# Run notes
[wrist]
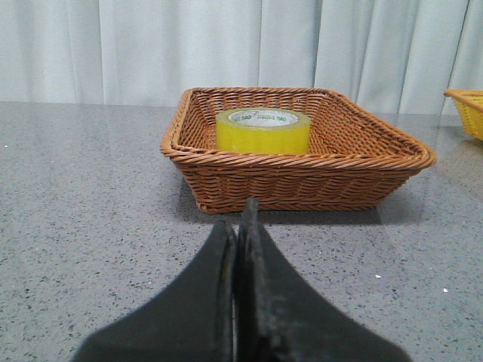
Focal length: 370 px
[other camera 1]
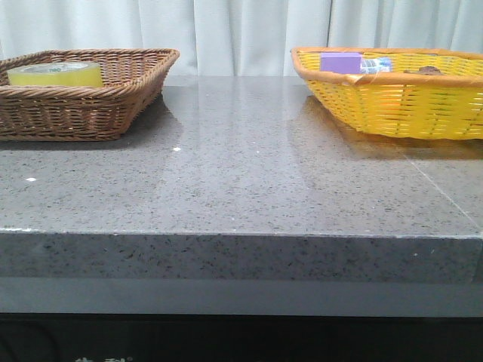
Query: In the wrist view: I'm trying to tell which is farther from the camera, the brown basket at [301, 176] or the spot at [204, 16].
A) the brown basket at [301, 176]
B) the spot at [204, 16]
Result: B) the spot at [204, 16]
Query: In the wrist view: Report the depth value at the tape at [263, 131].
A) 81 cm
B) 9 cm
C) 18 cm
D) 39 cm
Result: D) 39 cm
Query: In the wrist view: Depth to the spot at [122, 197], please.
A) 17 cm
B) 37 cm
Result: B) 37 cm
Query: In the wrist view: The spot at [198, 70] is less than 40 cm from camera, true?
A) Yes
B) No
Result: B) No
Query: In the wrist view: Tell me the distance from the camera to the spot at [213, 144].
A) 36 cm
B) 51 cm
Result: B) 51 cm
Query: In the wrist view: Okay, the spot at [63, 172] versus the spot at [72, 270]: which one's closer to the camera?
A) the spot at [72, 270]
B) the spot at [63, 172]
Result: A) the spot at [72, 270]
